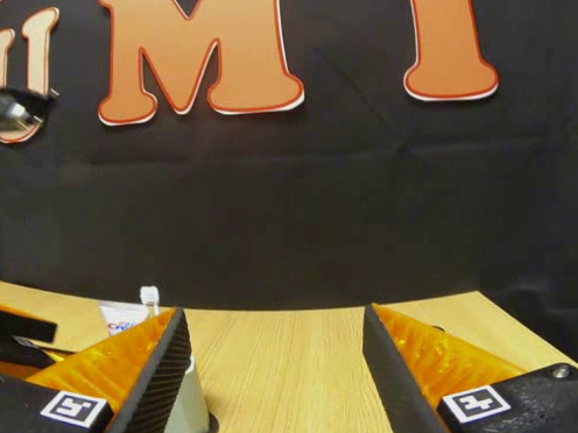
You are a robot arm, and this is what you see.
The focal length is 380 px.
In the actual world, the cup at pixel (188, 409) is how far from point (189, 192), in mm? 408 mm
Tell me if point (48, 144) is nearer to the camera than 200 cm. Yes
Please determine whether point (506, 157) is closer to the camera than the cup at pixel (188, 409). No
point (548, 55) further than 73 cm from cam No
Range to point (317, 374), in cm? 43.6 cm
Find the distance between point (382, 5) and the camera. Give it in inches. 18.5 in
